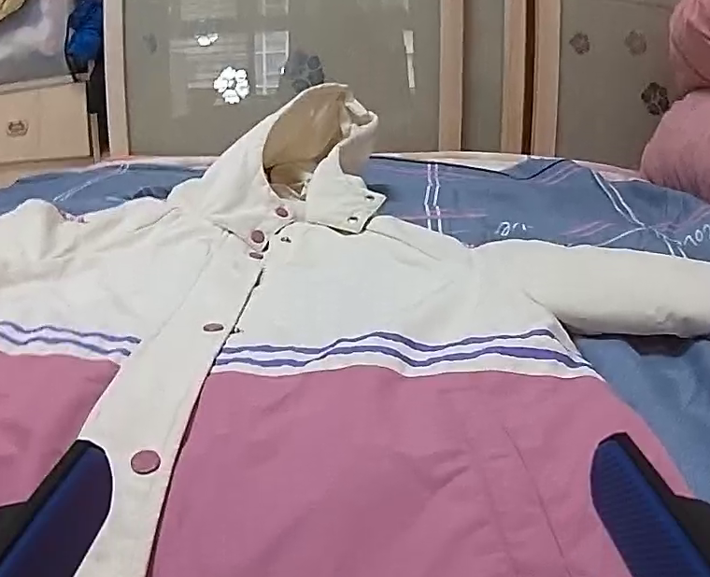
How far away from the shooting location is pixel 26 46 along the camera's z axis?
4.073 feet

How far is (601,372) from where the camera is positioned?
0.348 meters

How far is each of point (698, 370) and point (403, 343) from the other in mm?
210

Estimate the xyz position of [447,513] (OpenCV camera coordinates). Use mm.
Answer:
(39, 95, 228)

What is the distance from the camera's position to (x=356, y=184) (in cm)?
65.0

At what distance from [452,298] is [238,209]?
295 millimetres

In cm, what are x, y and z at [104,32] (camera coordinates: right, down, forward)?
(-58.2, -59.3, 115.2)

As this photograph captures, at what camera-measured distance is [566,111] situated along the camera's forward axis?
1.211 metres

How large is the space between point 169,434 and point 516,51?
3.904ft

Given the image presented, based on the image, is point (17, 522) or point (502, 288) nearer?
point (17, 522)

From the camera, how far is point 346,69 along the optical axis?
1.200 metres

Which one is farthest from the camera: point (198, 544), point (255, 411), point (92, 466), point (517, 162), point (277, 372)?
point (517, 162)

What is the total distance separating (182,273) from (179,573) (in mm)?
341

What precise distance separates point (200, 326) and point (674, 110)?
983mm

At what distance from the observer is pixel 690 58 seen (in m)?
0.872

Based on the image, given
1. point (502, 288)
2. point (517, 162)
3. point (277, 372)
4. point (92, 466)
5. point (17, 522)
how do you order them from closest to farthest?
point (17, 522), point (92, 466), point (277, 372), point (502, 288), point (517, 162)

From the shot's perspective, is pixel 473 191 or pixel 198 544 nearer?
pixel 198 544

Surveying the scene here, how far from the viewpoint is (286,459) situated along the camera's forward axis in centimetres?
26.0

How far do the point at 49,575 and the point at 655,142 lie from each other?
3.883 ft

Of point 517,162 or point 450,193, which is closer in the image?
point 450,193

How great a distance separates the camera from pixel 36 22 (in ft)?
3.991

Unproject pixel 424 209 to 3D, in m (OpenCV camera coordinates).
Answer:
(0.093, -0.106, 0.767)

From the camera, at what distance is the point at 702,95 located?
34.14 inches
